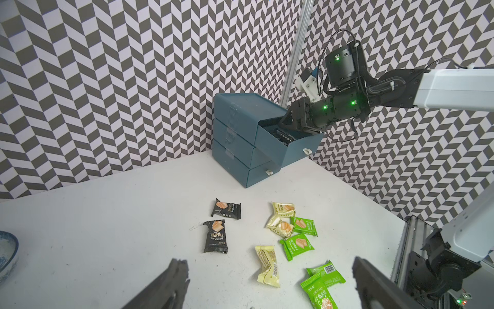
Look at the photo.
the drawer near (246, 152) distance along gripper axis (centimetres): 41.8
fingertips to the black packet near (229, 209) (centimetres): 40.9
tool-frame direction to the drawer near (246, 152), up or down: down
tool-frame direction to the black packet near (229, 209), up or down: down
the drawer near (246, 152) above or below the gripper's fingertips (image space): above
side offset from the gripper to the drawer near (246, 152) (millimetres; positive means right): -38
